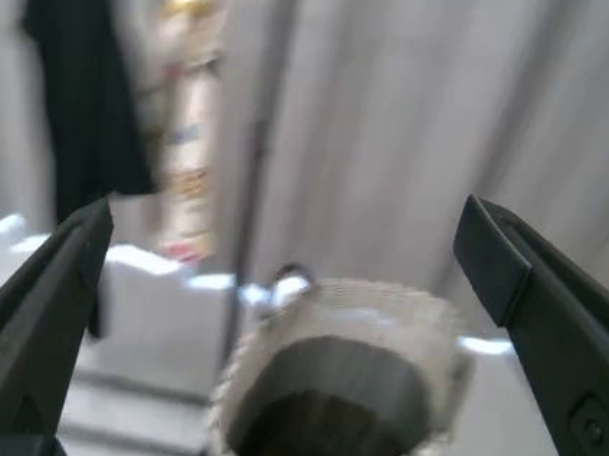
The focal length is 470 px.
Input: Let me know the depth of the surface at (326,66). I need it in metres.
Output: ~1.007 metres
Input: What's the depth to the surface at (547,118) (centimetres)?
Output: ~105.3 centimetres
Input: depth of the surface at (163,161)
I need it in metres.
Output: ~0.525 metres
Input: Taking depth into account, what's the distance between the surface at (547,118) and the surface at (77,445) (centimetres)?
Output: ~123.2 centimetres
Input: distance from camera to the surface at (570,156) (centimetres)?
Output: ~111.0 centimetres
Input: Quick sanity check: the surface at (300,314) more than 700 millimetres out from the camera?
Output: yes
